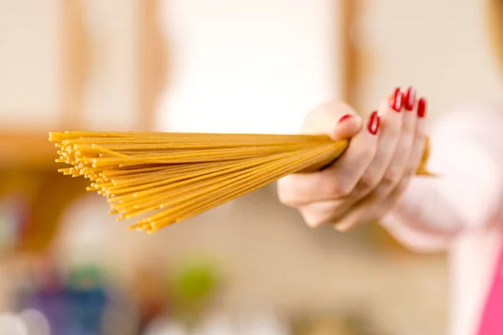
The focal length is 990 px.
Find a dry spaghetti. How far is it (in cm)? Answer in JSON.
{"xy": [187, 168], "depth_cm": 65.0}
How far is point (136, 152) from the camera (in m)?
0.636
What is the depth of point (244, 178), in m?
0.662
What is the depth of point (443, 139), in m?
0.969
